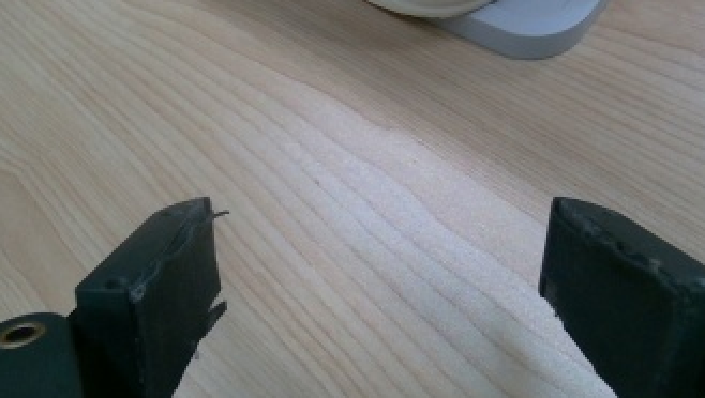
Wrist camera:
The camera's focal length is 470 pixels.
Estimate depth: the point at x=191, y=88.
About 20.8 centimeters from the camera.
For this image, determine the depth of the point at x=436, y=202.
Looks like 16.3 centimeters.
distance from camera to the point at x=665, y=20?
Maybe 17.4 centimeters.
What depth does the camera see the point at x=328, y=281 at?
I'd estimate 15.8 centimeters.
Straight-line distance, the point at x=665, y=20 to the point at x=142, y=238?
19.4 centimeters or so.
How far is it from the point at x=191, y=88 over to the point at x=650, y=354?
Close to 19.5 centimeters.
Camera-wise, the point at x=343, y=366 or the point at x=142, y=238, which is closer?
The point at x=142, y=238 is closer.
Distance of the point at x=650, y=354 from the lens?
Its depth is about 7.1 centimeters.
